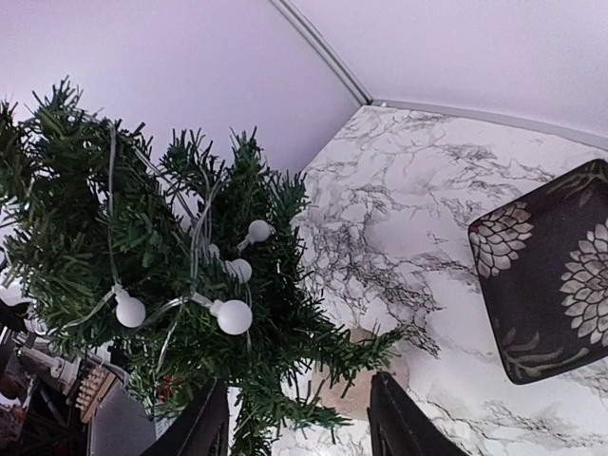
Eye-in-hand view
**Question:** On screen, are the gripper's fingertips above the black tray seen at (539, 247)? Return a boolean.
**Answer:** False

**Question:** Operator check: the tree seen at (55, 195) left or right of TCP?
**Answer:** left

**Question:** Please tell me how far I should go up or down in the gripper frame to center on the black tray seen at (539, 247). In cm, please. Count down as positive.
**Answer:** 5

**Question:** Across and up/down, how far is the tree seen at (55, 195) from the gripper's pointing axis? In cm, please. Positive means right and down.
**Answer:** [-12, -4]

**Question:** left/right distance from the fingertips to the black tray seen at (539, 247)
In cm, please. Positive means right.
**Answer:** 25

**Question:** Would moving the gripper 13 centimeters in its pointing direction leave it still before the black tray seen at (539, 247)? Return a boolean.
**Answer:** True

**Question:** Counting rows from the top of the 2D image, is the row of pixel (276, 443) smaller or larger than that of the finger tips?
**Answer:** Larger

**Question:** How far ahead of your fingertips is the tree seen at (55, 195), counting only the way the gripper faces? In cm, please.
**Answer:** 6

